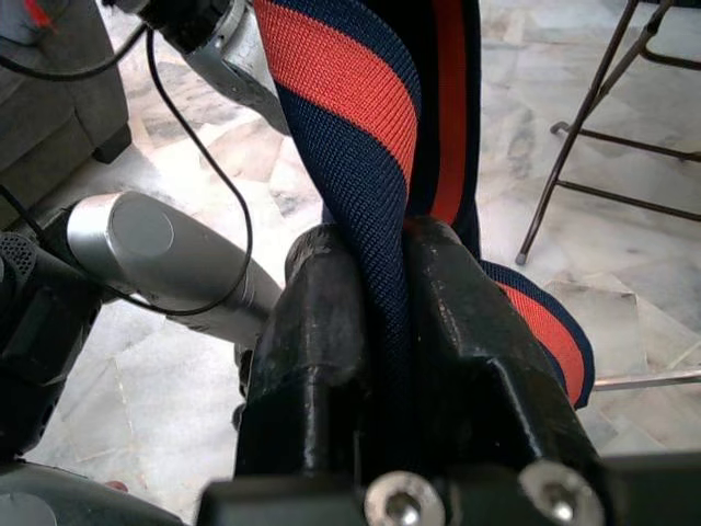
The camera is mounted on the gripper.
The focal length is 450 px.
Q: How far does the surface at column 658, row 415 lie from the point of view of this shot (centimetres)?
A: About 92.1 centimetres.
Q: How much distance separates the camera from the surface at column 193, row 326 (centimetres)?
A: About 44.1 centimetres.
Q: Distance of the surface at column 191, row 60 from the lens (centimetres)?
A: About 30.0 centimetres.
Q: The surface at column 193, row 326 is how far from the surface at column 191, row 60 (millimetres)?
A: About 252 millimetres.
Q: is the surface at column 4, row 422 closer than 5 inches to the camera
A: No.
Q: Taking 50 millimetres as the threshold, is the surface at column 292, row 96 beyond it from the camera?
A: Yes.
